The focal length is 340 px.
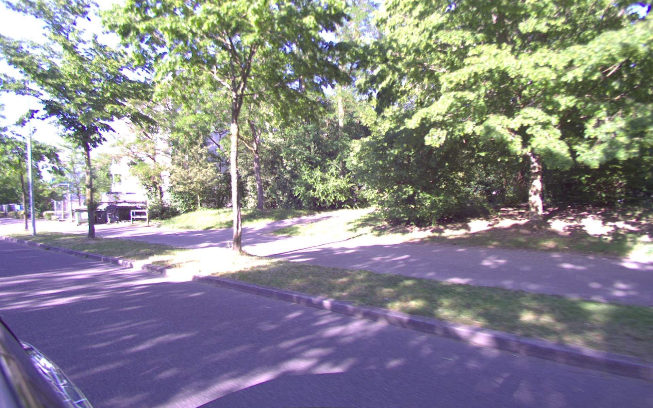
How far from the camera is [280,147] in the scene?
2548cm

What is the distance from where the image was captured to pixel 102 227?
24406mm

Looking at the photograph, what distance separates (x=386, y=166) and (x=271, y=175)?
12.2 metres

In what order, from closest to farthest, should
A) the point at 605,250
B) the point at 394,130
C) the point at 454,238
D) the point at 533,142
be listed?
the point at 605,250 → the point at 533,142 → the point at 454,238 → the point at 394,130

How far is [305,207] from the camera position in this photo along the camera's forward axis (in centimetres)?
2227

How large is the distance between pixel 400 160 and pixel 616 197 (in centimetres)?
798

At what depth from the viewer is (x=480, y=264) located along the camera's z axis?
7.27 meters

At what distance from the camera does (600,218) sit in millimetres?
10807

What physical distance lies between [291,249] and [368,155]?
657 cm

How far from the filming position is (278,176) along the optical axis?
79.1 feet

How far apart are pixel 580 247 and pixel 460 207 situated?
15.4ft

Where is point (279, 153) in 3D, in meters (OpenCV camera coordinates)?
(-3.23, -3.66, 25.91)

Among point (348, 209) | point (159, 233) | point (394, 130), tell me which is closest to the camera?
point (394, 130)

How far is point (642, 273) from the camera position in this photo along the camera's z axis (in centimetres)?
600

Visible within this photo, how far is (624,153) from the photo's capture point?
19.4 feet

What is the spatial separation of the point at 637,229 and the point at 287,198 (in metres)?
17.4

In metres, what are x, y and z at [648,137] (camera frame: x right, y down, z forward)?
(7.82, -1.52, 8.10)

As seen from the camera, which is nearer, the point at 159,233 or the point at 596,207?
the point at 596,207

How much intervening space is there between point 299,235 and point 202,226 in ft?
24.5

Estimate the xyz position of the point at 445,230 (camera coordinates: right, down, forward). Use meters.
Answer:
(4.46, 0.96, 12.18)

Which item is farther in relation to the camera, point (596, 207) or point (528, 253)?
point (596, 207)

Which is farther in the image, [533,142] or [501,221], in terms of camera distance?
[501,221]

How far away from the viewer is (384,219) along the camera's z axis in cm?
1483
